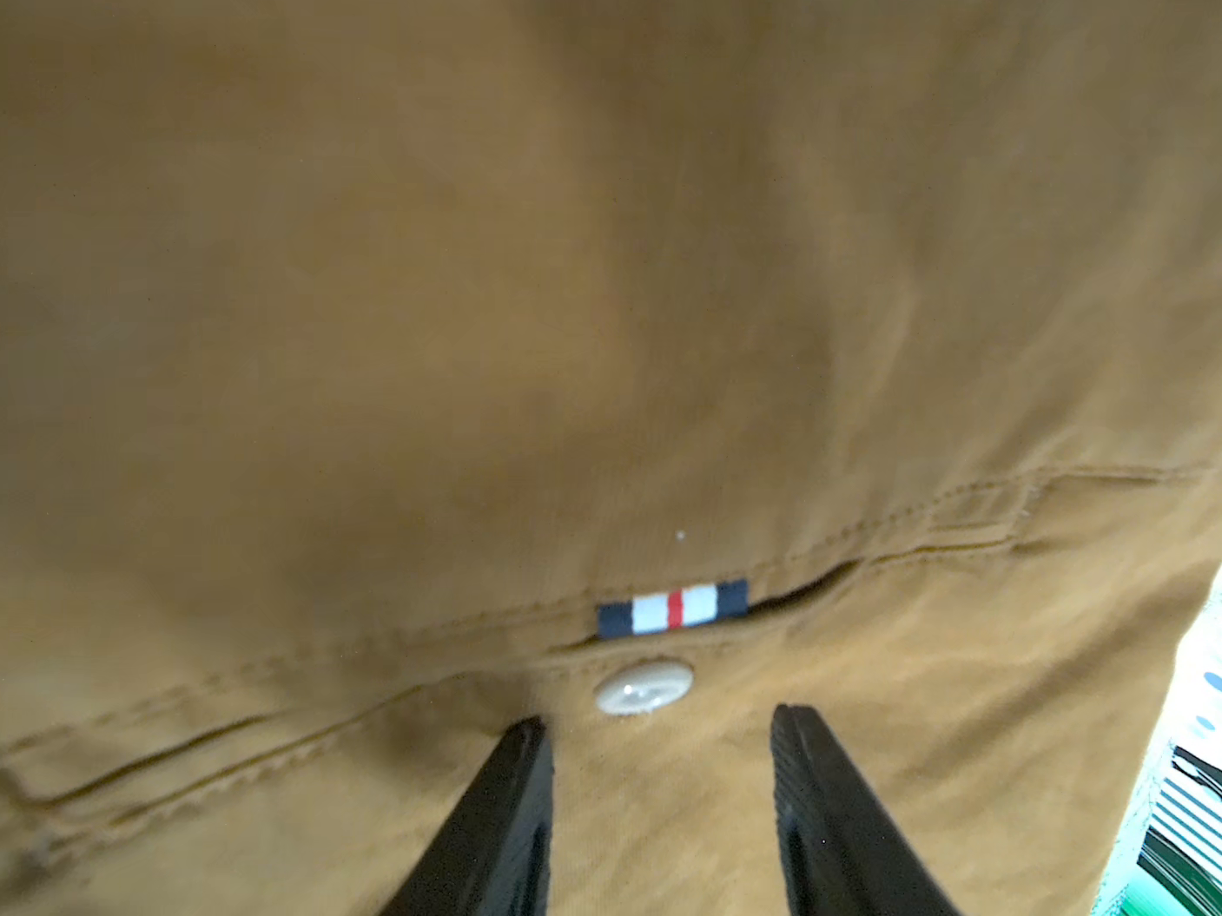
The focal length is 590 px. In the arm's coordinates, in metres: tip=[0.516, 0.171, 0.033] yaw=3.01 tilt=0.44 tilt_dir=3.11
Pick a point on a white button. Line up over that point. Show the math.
White button: pixel (650, 686)
Going straight down, the gripper lands at: (639, 698)
Offset right in the image ≈ 0.003 m
Offset up in the image ≈ 0.002 m
Image right, in the arm's axes = (cos(yaw), sin(yaw)) = (cos(3.01), sin(3.01)) = (-0.991, 0.131)
Image up, in the arm's axes = (-sin(yaw), cos(yaw)) = (-0.131, -0.991)
Move = offset right × image right + offset up × image up = 0.003 × (-0.991, 0.131) + 0.002 × (-0.131, -0.991) = (-0.003, -0.002) m
New position = tip + move = (0.516, 0.171) + (-0.003, -0.002) = (0.513, 0.169) m
Length of the move = √((-0.003)² + (-0.002)²) = 0.004 m
Lined up before the move (within 0.02 m)? 0.004 < 0.02, so yes
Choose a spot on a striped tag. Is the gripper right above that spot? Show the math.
Striped tag: pixel (708, 602)
Going straight down, the gripper lands at: (639, 698)
Offset right in the image ≈ 0.013 m
Offset up in the image ≈ 0.015 m
Image right, in the arm's axes = (cos(yaw), sin(yaw)) = (cos(3.01), sin(3.01)) = (-0.991, 0.131)
Image up, in the arm's axes = (-sin(yaw), cos(yaw)) = (-0.131, -0.991)
Move = offset right × image right + offset up × image up = 0.013 × (-0.991, 0.131) + 0.015 × (-0.131, -0.991) = (-0.015, -0.013) m
New position = tip + move = (0.516, 0.171) + (-0.015, -0.013) = (0.501, 0.158) m
Length of the move = √((-0.015)² + (-0.013)²) = 0.01985 m
Lined up (within 0.02 m)? 0.01985 < 0.02, so yes
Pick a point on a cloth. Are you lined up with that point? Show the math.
Cloth: pixel (435, 266)
Going straight down, the gripper lands at: (639, 698)
Offset right in the image ≈ -0.023 m
Offset up in the image ≈ 0.072 m
Image right, in the arm's axes = (cos(yaw), sin(yaw)) = (cos(3.01), sin(3.01)) = (-0.991, 0.131)
Image up, in the arm's axes = (-sin(yaw), cos(yaw)) = (-0.131, -0.991)
Move = offset right × image right + offset up × image up = -0.023 × (-0.991, 0.131) + 0.072 × (-0.131, -0.991) = (0.013, -0.074) m
New position = tip + move = (0.516, 0.171) + (0.013, -0.074) = (0.529, 0.097) m
Length of the move = √(0.013² + (-0.074)²) = 0.075 m
Lined up (within 0.02 m)? 0.075 ≥ 0.02, so no
